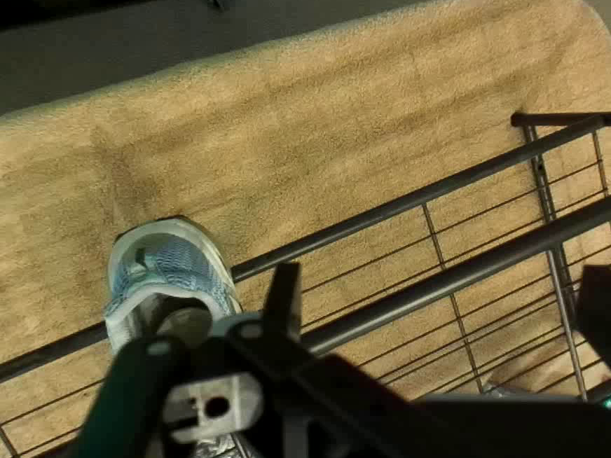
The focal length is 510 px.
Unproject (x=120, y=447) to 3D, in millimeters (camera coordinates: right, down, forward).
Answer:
(-29, 35, 84)

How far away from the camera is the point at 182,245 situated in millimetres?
357

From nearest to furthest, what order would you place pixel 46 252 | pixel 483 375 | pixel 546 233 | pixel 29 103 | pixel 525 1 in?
1. pixel 546 233
2. pixel 46 252
3. pixel 525 1
4. pixel 483 375
5. pixel 29 103

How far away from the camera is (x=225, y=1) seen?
1243mm

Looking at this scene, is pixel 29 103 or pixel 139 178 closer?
pixel 139 178

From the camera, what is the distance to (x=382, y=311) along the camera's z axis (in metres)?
0.278

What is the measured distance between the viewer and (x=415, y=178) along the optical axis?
601 mm

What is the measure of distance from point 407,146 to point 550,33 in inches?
8.96

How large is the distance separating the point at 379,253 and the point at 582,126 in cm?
25.6

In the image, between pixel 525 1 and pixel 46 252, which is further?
pixel 525 1

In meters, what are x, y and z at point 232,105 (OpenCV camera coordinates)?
(-0.076, -0.130, 0.544)

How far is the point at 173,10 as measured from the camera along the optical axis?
122.4cm

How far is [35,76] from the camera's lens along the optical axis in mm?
1196

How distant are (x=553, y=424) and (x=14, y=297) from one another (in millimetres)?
561

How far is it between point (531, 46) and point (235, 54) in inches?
13.88

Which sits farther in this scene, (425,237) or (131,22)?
(131,22)

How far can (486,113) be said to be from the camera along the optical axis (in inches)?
23.81

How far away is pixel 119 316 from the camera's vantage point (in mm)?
315

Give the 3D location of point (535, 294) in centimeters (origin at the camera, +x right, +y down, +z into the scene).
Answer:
(30.6, 8.7, 66.4)

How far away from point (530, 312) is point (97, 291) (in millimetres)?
522

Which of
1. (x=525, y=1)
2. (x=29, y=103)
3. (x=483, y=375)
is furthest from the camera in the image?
(x=29, y=103)

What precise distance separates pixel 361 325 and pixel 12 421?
0.460 metres

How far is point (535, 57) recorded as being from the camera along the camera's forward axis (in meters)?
0.607
